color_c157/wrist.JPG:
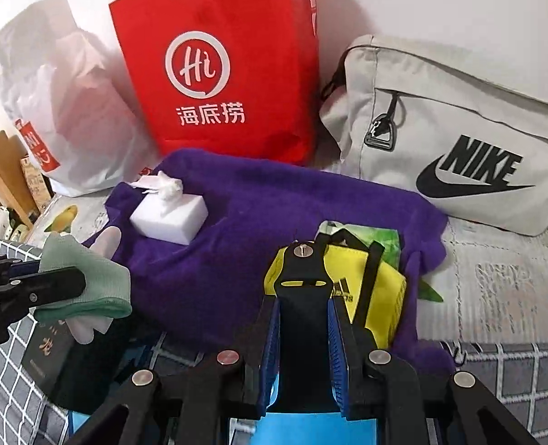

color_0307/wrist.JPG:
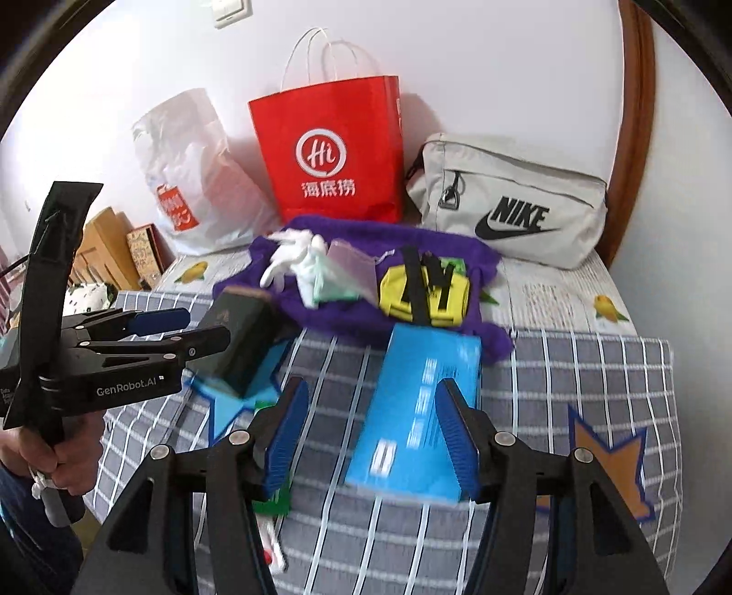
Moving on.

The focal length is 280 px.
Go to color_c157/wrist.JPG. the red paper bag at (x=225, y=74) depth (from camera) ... 27 cm.
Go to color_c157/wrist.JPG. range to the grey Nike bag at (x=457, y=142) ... 23 cm.
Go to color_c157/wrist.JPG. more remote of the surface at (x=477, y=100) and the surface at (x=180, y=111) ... The surface at (x=180, y=111).
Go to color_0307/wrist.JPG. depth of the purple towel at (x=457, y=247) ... 40 cm.
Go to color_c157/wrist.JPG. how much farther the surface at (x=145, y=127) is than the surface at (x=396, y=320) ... 21 cm.
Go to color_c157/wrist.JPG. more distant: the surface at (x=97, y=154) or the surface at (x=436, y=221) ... The surface at (x=97, y=154).
